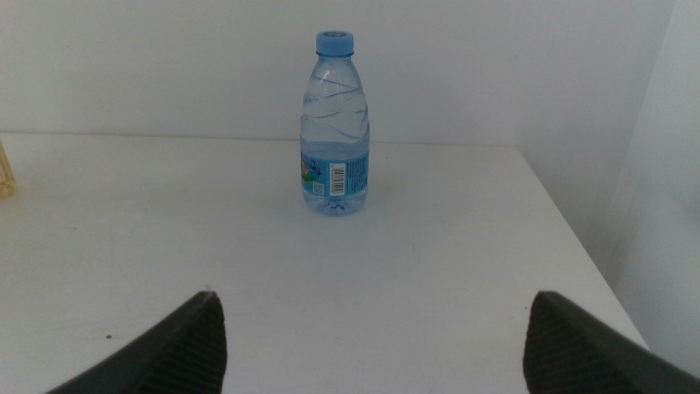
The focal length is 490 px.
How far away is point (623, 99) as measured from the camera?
606 mm

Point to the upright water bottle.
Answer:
(336,126)

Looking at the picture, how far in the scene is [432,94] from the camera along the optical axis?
606mm

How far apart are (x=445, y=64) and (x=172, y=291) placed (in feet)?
1.315

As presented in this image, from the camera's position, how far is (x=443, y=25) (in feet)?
1.851

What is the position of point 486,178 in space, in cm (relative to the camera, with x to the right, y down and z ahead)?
(16.2, -2.3, 56.1)

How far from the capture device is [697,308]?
502 millimetres

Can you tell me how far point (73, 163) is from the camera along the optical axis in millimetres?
566

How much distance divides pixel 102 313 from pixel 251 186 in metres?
0.213

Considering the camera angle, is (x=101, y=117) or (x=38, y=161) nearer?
(x=38, y=161)

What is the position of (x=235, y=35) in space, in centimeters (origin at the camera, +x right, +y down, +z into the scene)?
(-12.4, -19.0, 57.4)

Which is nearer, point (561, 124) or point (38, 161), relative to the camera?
point (38, 161)

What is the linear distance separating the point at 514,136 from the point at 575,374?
57.7cm

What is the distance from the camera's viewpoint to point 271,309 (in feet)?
1.185

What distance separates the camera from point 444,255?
16.83 inches

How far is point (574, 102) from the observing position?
60.8 cm

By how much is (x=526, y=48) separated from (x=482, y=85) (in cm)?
6.2
